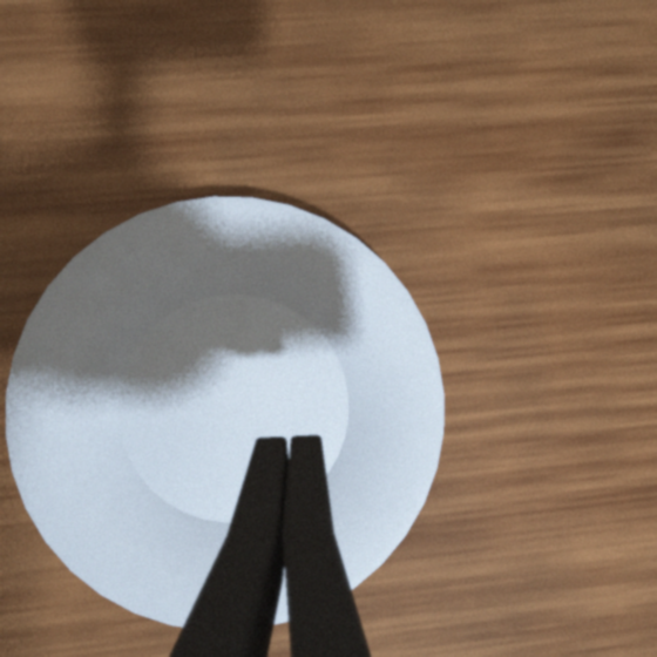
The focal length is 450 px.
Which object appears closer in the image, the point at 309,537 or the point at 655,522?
the point at 309,537

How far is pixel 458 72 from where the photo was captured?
175 mm

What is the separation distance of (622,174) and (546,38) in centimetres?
6.1

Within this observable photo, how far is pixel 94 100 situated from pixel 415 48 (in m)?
0.123

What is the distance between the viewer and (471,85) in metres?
0.175

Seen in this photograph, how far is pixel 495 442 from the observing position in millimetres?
175

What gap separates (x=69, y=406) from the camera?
156 millimetres

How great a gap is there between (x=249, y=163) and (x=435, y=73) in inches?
3.16

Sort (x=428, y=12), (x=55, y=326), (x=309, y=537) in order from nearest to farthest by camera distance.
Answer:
(x=309, y=537) < (x=55, y=326) < (x=428, y=12)

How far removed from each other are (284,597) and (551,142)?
0.197m

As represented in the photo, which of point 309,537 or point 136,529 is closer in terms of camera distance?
point 309,537

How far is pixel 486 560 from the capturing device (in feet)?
0.574

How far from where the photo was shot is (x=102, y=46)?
167 mm

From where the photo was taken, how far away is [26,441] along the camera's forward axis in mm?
152

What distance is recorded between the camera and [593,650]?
0.177 meters

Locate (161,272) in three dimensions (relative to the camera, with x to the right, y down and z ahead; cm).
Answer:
(-5.9, -2.0, 15.8)

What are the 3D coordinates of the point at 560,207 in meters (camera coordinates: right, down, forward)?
(0.091, -0.048, 0.177)
